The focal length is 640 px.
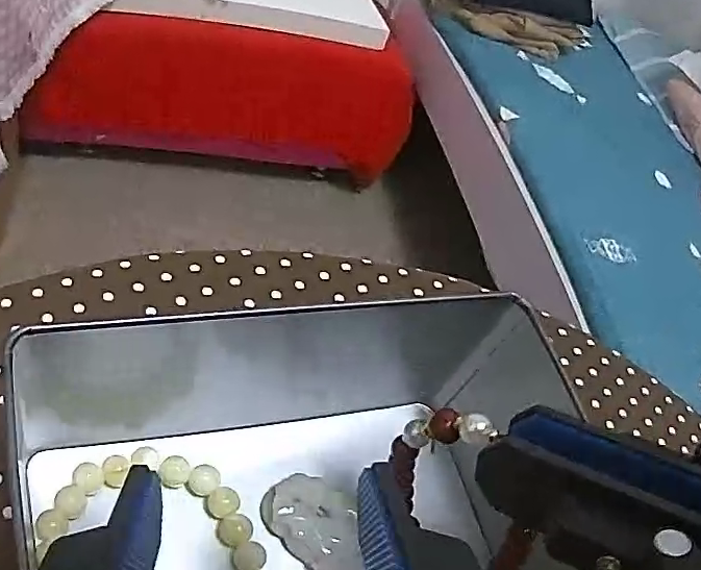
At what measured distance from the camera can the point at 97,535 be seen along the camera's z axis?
0.091m

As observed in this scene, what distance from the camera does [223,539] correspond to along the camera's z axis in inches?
6.85

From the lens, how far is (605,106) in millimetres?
1224

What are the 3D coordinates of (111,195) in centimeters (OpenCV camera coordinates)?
(-46.9, -18.3, 121.2)

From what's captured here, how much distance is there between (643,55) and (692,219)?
2.000ft

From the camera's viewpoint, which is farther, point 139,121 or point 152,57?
point 139,121

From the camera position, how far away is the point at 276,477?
0.643ft

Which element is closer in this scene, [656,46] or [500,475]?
[500,475]

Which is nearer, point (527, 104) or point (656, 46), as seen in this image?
point (527, 104)

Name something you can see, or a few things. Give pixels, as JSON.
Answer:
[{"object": "pale bracelet", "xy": [231, 541]}]

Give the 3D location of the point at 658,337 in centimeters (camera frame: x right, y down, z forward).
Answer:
(42.3, 6.5, 80.9)

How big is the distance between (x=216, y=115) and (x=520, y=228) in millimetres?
621

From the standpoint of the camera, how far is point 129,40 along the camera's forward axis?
1028mm

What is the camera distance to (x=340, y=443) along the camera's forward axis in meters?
0.213

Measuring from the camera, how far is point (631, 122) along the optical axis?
48.54 inches

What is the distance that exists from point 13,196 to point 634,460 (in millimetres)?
1237

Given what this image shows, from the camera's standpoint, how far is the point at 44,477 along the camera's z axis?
167 millimetres

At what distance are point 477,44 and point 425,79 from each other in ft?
0.449
